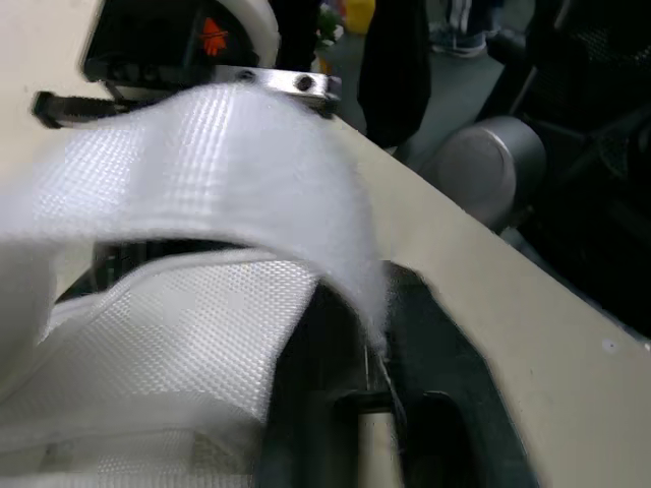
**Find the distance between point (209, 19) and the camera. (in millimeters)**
127 mm

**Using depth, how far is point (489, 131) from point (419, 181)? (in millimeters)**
164 mm

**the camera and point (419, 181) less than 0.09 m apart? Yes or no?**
no

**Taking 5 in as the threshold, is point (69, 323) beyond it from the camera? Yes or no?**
no

